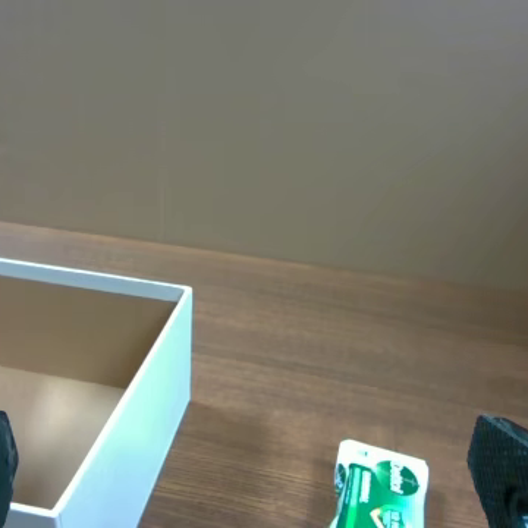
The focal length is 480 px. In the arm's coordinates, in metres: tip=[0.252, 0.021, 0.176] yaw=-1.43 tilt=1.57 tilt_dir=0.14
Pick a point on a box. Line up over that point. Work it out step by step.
Box: at (49, 343)
Spot straight below the gripper: below the picture
Gap right in the picture ≈ -0.154 m
Gap up in the picture ≈ 0.243 m
Picture right, in the arm's axes = (cos(yaw), sin(yaw)) = (cos(-1.43), sin(-1.43)) = (0.140, -0.990)
Picture up, in the arm's axes = (-sin(yaw), cos(yaw)) = (0.990, 0.140)
Move = gap right · picture right + gap up · picture up = -0.154 · (0.140, -0.990) + 0.243 · (0.990, 0.140) = (0.219, 0.186) m
Goal = tip + move = (0.252, 0.021) + (0.219, 0.186) = (0.471, 0.207) m
Length of the move = √(0.219² + 0.186²) = 0.287 m
Lined up to begin with (within 0.02 m)? 0.287 ≥ 0.02, so no
